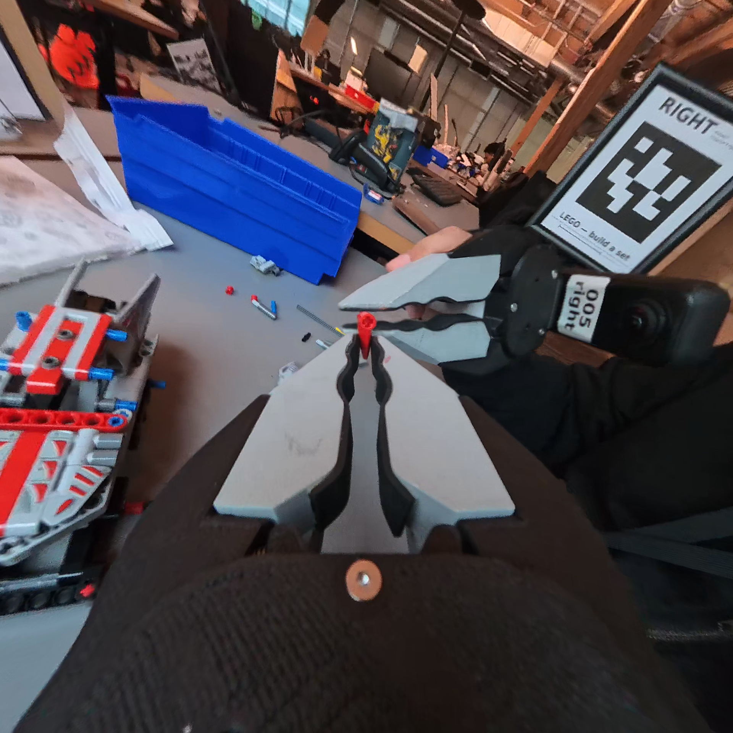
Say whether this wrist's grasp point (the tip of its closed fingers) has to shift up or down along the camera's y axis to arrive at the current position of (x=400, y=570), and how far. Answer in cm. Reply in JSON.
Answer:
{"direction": "down", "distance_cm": 4.9}

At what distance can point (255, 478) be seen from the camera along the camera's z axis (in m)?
0.07

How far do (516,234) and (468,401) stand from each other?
5.44 inches

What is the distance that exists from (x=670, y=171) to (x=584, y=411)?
54.3cm

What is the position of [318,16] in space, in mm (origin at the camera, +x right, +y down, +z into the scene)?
(-395, -2883, 2534)

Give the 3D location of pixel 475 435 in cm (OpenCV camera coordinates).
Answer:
(2.9, 1.8, 8.1)

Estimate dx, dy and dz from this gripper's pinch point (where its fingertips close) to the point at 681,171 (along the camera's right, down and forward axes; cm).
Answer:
(56.7, -33.6, 40.1)

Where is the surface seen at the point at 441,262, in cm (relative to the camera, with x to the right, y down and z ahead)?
(4.0, -5.5, 16.3)

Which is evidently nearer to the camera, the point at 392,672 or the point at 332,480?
the point at 392,672

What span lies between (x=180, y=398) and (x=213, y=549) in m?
0.21

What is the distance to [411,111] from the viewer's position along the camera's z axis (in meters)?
0.74

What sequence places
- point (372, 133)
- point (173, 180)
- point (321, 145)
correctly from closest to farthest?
point (173, 180)
point (372, 133)
point (321, 145)

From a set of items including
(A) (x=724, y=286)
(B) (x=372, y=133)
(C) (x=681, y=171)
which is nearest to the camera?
(C) (x=681, y=171)

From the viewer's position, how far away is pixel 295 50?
2.74 meters

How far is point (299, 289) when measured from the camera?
0.43 m

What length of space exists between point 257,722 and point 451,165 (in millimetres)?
4149

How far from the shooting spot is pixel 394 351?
117mm

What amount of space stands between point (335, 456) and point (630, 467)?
13.35 inches

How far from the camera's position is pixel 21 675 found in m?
0.12

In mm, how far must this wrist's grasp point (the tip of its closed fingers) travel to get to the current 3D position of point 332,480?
92

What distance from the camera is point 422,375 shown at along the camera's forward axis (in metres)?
0.10

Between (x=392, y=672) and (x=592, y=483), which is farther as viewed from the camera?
(x=592, y=483)

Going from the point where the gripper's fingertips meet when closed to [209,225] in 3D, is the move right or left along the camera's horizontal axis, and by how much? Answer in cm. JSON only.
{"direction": "left", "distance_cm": 20.9}

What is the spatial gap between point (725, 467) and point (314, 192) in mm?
619

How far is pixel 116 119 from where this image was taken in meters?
0.34

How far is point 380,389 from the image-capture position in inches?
4.28

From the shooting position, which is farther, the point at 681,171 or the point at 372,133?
the point at 372,133
